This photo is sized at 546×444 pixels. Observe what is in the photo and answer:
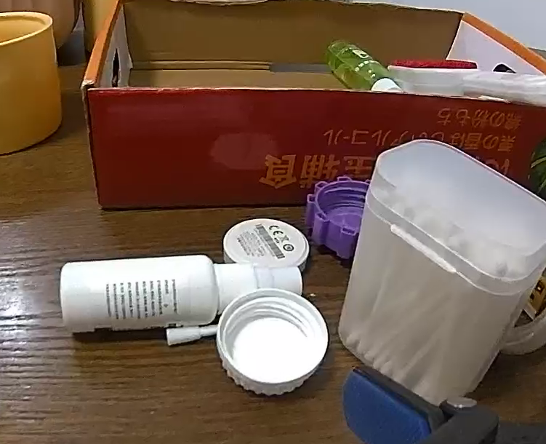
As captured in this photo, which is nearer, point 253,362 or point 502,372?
point 253,362

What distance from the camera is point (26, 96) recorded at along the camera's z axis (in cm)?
31.2

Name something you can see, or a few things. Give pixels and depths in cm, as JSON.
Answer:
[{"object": "swab tub", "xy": [440, 261], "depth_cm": 16.2}, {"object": "box", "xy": [319, 148], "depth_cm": 27.6}, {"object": "white bottle", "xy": [153, 291], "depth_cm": 19.9}, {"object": "white cap", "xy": [272, 342], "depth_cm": 19.8}]

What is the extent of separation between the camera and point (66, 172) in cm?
30.9

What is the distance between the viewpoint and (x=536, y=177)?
1.033 ft

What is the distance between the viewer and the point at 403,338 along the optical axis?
0.612 ft

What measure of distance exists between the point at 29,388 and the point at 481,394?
17.8 cm

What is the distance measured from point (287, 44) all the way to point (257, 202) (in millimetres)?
229

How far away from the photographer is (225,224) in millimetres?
279

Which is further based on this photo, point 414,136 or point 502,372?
point 414,136

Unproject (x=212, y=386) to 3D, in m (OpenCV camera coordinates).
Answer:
(-0.021, 0.061, 0.196)

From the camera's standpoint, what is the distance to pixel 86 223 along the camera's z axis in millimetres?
269

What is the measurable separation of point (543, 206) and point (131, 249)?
18.4 cm

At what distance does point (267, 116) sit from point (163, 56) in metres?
0.231

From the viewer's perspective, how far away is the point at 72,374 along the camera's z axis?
0.191 m

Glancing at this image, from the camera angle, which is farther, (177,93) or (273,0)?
(273,0)

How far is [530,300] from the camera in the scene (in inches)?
7.98

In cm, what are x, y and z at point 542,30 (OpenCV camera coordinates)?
(59.8, -40.6, 102.1)
